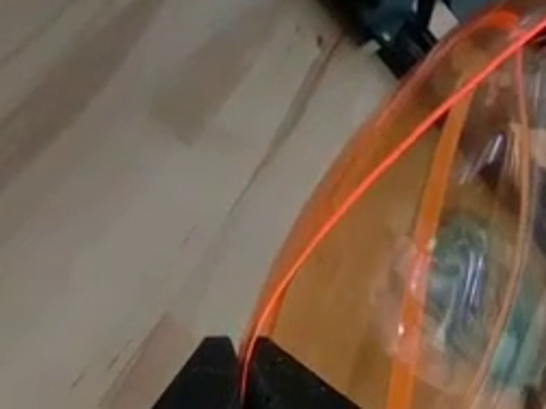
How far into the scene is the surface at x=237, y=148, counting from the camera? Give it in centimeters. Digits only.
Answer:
48.8
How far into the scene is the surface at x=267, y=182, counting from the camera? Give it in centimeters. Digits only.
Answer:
49.7
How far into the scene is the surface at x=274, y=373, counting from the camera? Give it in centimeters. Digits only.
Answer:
8.9
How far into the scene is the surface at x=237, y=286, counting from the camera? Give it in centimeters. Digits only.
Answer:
43.9
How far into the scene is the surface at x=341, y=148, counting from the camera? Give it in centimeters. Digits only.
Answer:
57.4
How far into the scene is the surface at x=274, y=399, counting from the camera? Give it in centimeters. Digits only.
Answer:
8.1
